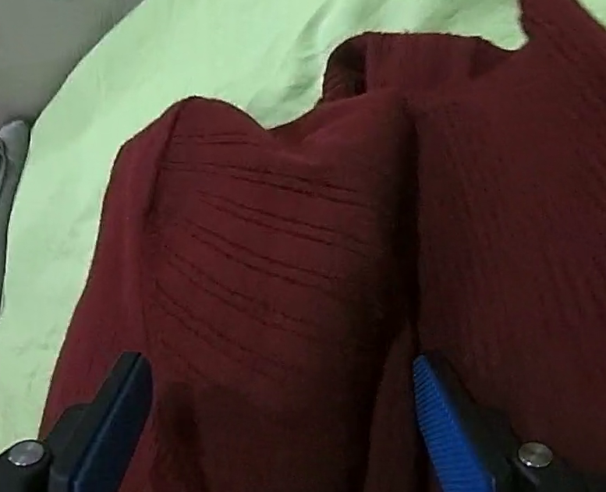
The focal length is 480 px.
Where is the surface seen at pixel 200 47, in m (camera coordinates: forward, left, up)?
(0.298, 0.067, 0.133)

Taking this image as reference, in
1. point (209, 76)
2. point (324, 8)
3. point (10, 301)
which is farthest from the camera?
point (10, 301)

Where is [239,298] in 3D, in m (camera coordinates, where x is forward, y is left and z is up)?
(0.125, 0.016, -0.014)

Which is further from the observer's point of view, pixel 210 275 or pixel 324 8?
pixel 324 8

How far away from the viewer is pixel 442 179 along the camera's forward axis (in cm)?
13.0

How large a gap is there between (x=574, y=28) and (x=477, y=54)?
4.6 cm

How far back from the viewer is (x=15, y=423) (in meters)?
0.364

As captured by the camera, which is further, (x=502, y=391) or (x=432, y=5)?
(x=432, y=5)

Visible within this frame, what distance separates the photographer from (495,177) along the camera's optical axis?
0.119 m

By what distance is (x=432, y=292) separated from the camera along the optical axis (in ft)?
0.405

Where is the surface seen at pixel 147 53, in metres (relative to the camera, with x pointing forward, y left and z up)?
(0.355, 0.125, 0.157)

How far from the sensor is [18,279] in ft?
1.511

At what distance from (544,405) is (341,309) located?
54 millimetres

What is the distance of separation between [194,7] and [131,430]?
1.033 ft

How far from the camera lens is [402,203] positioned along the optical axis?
12.8 centimetres

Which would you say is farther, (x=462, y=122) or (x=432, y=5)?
(x=432, y=5)

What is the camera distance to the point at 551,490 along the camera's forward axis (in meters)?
0.065

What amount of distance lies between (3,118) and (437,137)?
624 millimetres

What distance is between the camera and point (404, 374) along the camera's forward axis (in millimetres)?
118

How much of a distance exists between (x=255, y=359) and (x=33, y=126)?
0.571 metres

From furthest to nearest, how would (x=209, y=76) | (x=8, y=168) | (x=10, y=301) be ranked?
(x=8, y=168), (x=10, y=301), (x=209, y=76)

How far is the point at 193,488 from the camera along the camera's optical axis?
10.9 cm
